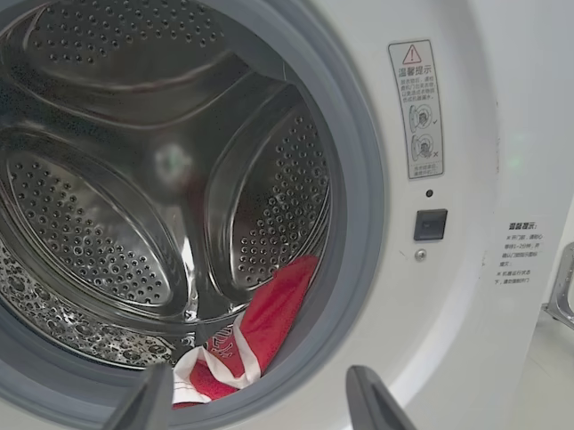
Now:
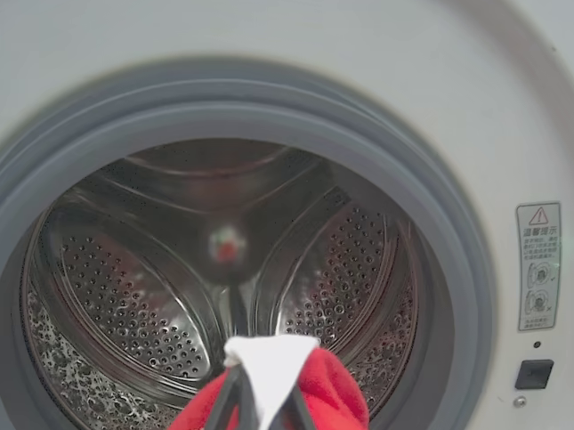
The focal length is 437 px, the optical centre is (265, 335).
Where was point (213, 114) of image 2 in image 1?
out of view
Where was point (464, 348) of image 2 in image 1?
[354, 194]
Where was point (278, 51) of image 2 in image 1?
out of view
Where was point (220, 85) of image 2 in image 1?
out of view
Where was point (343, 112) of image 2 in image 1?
out of view
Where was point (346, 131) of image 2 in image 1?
out of view
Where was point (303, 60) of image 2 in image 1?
out of view
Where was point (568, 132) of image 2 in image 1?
out of view
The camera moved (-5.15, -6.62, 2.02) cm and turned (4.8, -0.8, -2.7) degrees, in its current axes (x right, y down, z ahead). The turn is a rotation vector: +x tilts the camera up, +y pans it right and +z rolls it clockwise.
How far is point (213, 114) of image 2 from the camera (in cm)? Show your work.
In image 1: out of view, so can't triangulate
Depth by eye ≈ 20.3 cm
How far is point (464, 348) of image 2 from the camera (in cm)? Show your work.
In image 1: (354, 194)
Lens distortion: small
Without the rotation = (354, 194) rotated by (-4.8, 0.8, 2.7) degrees = (364, 237)
Parallax in y = 237 − 348 = -111 px
Pixels from centre = 237 − 335 = -98 px
Depth = (focal length × move down − pixels from centre × move ahead) ÷ parallax = (437 × (-6.62) − (-98) × 2.02) ÷ (-111) = (-2892.94 − (-197.96)) ÷ (-111) = -2694.98 ÷ (-111) = 24.3 cm
